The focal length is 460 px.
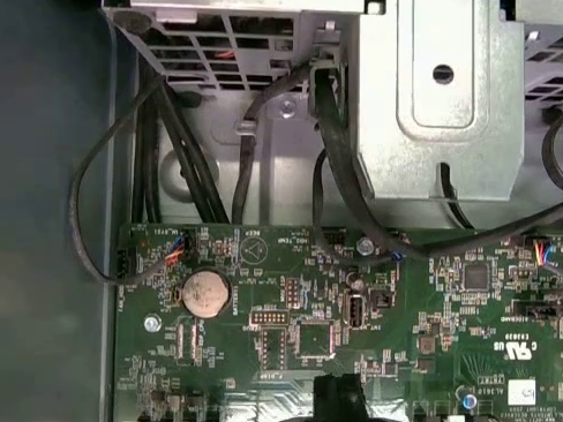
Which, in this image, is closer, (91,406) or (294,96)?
(91,406)

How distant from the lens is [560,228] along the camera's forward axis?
0.216m

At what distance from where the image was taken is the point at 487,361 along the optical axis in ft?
0.672

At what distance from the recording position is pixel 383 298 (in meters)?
0.202

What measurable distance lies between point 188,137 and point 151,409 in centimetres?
12.3

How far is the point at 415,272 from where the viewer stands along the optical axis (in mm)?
206

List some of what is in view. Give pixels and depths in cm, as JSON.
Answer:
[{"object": "coin battery", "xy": [204, 292], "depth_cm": 20.1}]

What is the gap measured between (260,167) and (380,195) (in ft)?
0.345

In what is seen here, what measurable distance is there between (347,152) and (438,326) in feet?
0.363

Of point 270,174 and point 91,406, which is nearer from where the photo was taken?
point 91,406

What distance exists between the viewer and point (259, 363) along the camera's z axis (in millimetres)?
206

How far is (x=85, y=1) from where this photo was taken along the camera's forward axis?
0.166m

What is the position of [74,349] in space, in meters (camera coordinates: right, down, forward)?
(-0.076, 0.051, 0.174)

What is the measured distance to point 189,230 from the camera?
20.8 cm

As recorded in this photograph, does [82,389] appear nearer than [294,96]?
Yes

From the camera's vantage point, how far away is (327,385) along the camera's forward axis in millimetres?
143

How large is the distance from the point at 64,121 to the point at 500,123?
0.141 m

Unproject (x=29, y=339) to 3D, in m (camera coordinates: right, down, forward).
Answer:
(-0.077, 0.039, 0.144)
